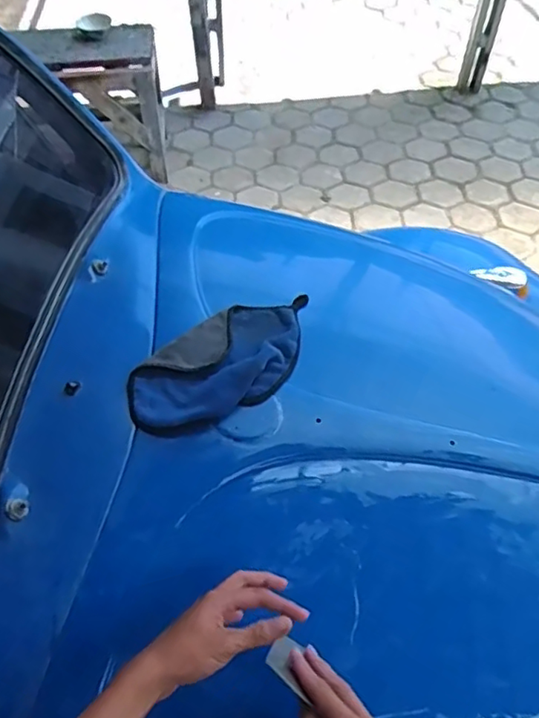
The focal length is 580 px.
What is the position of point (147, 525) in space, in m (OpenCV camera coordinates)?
(-0.140, 0.191, 0.651)

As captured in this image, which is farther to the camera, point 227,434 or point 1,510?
point 227,434

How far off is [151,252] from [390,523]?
0.560m

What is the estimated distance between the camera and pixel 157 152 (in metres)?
2.399

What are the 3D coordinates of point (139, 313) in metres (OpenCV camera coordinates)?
(-0.188, -0.064, 0.837)

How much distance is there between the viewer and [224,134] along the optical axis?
267.3cm

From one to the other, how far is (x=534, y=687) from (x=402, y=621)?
0.167 meters

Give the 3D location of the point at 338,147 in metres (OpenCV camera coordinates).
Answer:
(0.303, -0.931, 2.658)

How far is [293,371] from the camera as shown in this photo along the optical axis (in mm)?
804

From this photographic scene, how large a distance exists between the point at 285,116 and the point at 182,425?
236.1 cm

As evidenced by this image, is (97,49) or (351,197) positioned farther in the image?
(351,197)

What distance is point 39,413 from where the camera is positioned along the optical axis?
2.317 feet

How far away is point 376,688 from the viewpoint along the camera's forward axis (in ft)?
1.983

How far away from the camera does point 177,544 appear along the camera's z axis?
0.646m

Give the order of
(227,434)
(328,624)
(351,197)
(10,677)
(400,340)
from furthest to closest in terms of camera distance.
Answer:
(351,197) > (400,340) > (227,434) > (328,624) > (10,677)

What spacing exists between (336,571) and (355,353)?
328mm

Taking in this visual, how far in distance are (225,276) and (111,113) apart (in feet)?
5.348

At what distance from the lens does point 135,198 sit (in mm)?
1029

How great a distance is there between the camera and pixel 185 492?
2.223ft

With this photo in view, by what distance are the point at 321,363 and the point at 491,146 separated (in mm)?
2248

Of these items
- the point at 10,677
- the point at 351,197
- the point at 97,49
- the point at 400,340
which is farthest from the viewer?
the point at 351,197

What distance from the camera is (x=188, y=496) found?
0.676 m

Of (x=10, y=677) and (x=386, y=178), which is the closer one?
(x=10, y=677)
